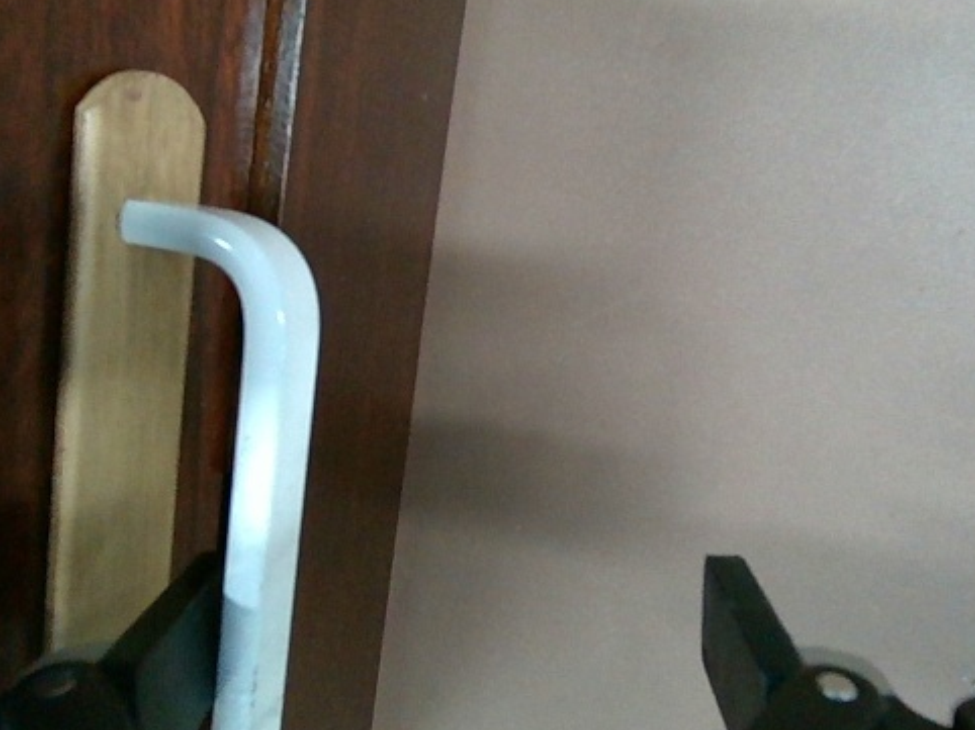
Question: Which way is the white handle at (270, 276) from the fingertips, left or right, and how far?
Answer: Left 2.9 cm.

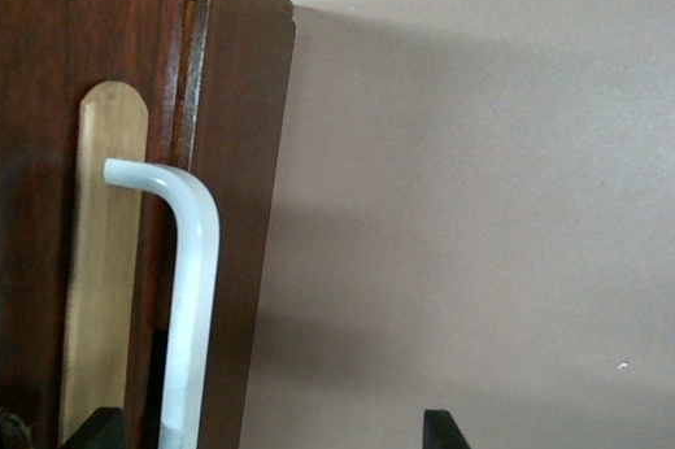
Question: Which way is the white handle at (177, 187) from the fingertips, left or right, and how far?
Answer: Left 2.4 cm.

